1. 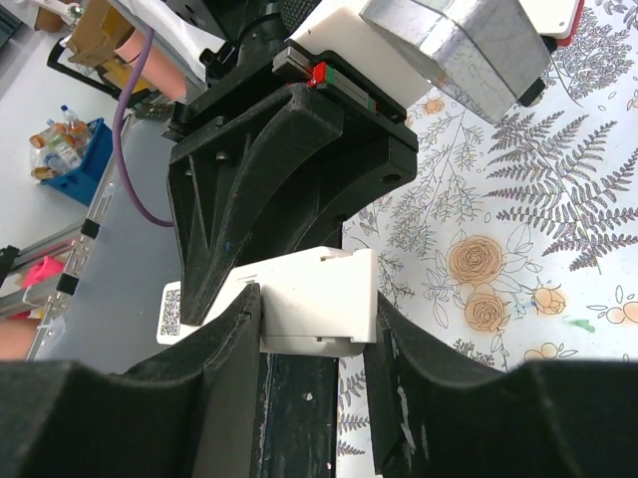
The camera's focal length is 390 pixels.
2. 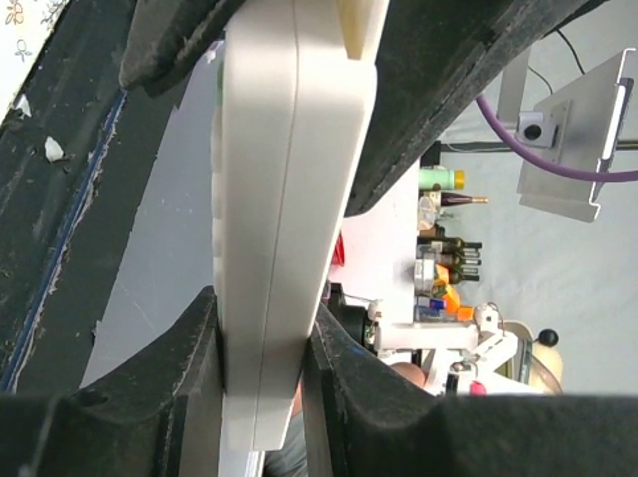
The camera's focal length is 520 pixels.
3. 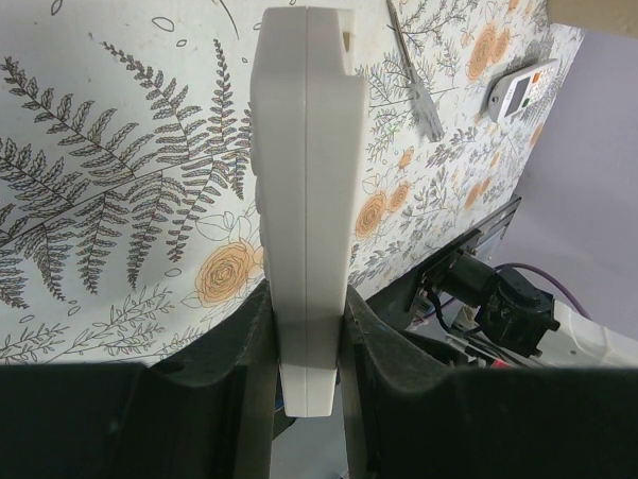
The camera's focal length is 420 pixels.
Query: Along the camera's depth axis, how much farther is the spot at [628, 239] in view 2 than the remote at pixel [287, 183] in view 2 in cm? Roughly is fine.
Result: 252 cm
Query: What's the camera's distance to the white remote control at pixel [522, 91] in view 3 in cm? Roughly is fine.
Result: 42 cm
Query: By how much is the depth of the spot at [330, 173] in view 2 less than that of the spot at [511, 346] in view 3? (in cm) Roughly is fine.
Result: 45 cm
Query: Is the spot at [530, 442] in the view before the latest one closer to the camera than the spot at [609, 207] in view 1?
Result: Yep
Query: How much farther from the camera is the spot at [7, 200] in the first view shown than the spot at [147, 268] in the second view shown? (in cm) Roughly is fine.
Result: 158 cm
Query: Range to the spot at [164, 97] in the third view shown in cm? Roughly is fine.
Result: 16 cm
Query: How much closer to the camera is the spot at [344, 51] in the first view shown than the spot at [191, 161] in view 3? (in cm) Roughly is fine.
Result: 4 cm
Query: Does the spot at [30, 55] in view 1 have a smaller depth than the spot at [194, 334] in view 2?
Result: Nope
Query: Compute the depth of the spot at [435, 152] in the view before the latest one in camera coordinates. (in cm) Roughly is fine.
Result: 287 cm
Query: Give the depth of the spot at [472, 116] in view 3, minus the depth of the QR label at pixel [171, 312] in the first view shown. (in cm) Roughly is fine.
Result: 20 cm
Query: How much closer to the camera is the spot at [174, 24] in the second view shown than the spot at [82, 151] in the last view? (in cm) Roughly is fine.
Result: 7 cm
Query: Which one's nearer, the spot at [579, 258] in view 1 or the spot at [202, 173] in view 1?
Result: The spot at [202, 173] in view 1
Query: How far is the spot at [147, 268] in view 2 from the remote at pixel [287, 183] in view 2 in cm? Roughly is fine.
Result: 31 cm
